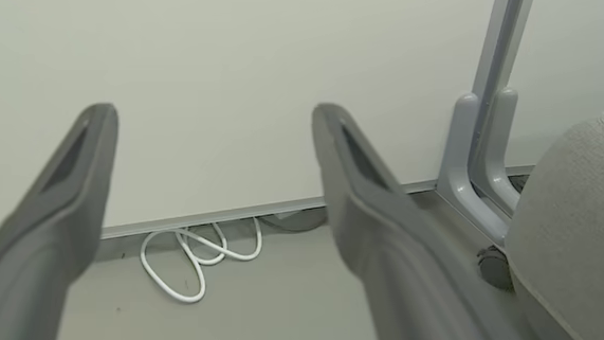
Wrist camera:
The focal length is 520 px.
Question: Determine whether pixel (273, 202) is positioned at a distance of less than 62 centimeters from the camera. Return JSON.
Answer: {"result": false}

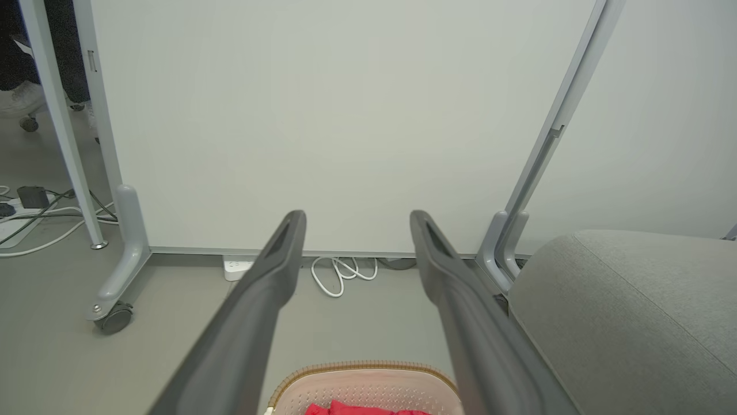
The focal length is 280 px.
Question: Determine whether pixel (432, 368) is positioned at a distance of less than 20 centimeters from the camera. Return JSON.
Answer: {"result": false}

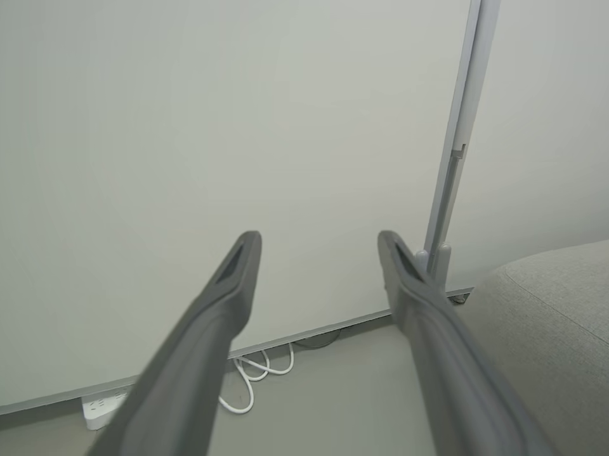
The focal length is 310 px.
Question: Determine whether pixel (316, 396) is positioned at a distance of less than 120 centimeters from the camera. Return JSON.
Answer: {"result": true}

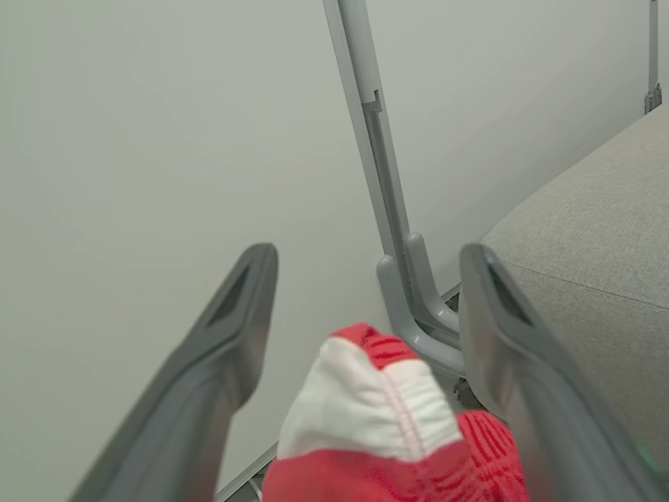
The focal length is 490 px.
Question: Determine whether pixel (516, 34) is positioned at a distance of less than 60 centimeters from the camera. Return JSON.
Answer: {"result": false}

